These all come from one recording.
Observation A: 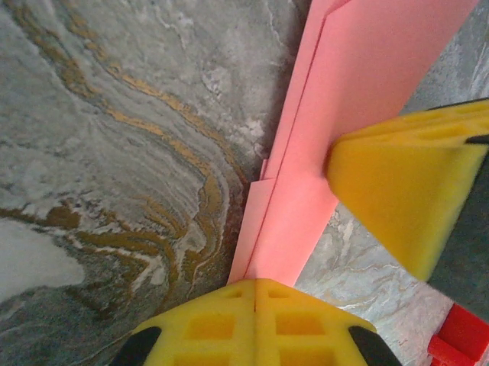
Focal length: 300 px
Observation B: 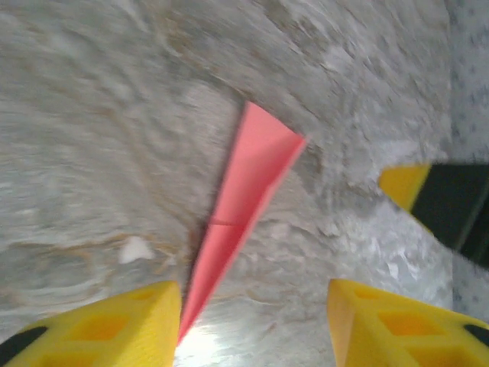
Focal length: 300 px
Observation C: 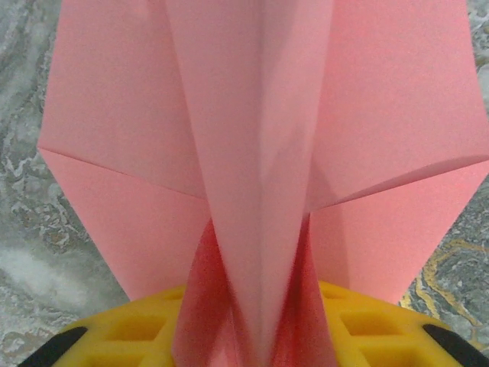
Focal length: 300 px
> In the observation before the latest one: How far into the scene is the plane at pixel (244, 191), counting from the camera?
About 0.255 m.
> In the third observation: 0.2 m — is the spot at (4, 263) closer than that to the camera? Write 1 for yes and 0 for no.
1
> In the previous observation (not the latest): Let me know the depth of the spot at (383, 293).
About 0.078 m.
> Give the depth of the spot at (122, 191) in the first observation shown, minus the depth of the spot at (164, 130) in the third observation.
-0.025 m.
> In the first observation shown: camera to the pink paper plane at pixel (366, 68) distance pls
About 0.092 m.
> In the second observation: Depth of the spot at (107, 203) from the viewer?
About 0.190 m.
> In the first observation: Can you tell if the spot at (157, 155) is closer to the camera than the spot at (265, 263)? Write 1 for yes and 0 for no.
1
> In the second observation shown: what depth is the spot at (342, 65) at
About 0.343 m.
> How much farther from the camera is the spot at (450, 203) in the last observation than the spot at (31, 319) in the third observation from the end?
0.028 m.
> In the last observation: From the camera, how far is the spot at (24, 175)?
About 0.089 m.
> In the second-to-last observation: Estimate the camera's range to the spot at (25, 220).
About 0.164 m.
